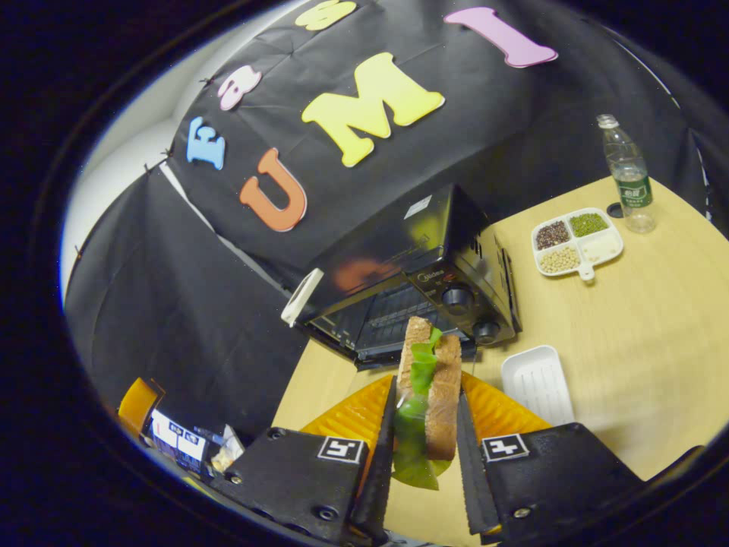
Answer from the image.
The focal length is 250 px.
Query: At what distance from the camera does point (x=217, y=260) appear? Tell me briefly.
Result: Somewhere near 99.8 centimeters.
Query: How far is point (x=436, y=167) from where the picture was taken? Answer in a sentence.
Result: That's 55.1 centimeters.
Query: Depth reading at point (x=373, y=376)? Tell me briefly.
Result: About 46.2 centimeters from the camera.
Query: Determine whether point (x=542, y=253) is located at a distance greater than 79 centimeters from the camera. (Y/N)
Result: N
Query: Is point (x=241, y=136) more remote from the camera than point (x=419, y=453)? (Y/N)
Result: Y
